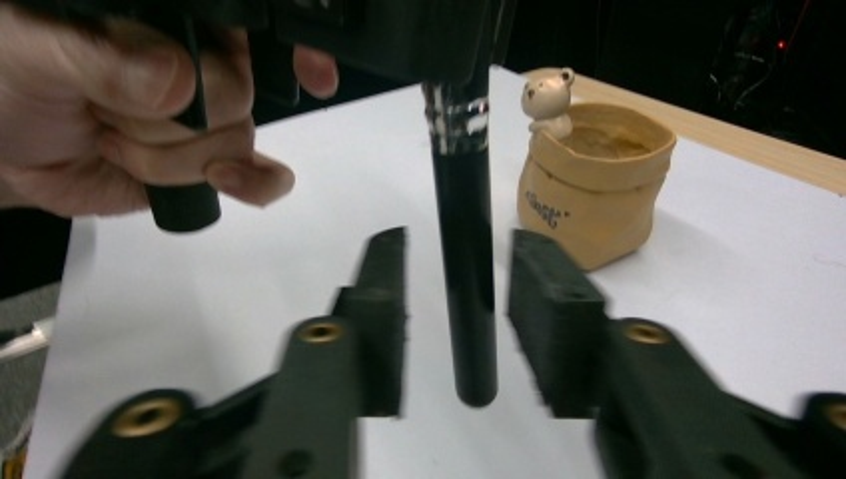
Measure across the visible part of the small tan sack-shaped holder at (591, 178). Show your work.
Actual span ≈ 7.2 cm
Edge pixels: (526, 166), (652, 201)
Span in the image = √((652 − 526)² + (201 − 166)²) = 131 px
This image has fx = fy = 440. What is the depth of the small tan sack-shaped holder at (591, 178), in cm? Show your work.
Depth = focal length × actual span / span in the image = 440 × 7.2 / 131 = 24.2 cm
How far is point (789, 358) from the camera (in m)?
0.203
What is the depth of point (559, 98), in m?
0.235
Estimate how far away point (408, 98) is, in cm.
52.0
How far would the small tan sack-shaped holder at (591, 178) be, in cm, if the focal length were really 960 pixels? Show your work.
Depth = focal length × actual span / span in the image = 960 × 7.2 / 131 = 52.8 cm
